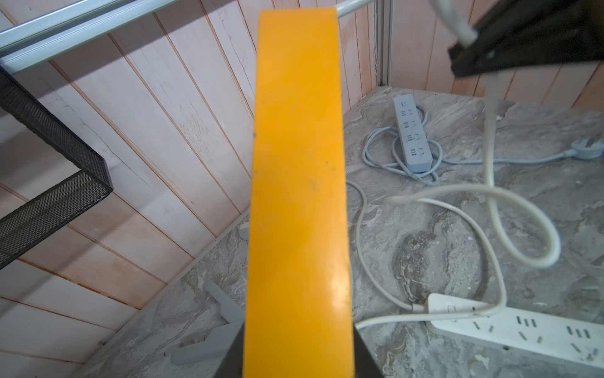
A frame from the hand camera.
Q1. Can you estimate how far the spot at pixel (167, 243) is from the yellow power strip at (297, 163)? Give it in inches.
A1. Around 17.2 in, point to point.

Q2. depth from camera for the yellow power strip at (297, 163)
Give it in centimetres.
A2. It's 6.1 cm away.

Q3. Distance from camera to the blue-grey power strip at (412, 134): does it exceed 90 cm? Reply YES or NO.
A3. NO

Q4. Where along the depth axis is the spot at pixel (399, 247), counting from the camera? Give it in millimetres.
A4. Roughly 349 mm from the viewpoint.

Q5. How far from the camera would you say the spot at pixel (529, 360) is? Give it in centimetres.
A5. Somewhere near 23.5 cm.

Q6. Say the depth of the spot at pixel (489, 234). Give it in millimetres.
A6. The spot at pixel (489, 234) sits about 322 mm away.

